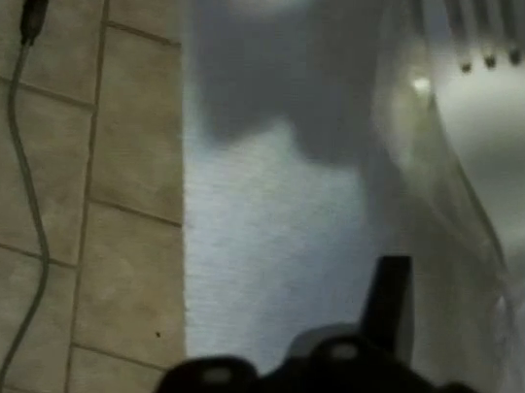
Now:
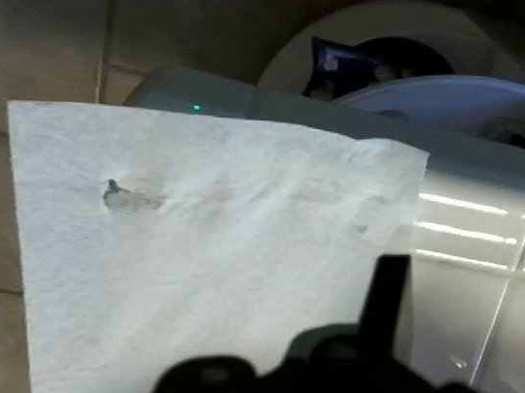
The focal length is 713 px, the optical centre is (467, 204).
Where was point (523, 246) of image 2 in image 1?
out of view
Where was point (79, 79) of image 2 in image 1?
out of view
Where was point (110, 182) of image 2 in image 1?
out of view
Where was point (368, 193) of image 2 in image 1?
out of view
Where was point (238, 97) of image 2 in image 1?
out of view
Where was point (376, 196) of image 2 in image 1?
out of view
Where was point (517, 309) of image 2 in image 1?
out of view
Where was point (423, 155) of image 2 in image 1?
out of view
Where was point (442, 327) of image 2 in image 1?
out of view
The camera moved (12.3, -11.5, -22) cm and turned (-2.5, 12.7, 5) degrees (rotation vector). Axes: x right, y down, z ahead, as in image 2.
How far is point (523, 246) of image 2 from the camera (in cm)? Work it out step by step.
Match in image 1: out of view, so can't triangulate
Estimated depth ≈ 37.6 cm
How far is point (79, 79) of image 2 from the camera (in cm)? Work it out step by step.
Match in image 1: out of view, so can't triangulate
Estimated depth ≈ 117.6 cm
